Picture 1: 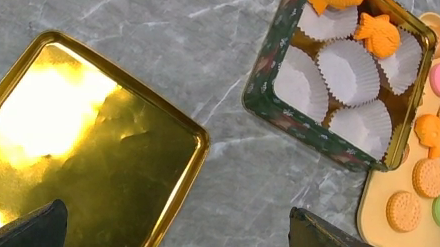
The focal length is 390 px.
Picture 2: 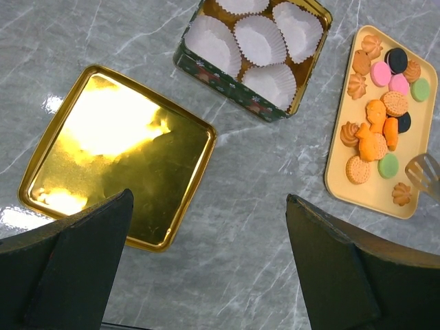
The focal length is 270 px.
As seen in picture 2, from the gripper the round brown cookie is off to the right.
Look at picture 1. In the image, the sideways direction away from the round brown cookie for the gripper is left.
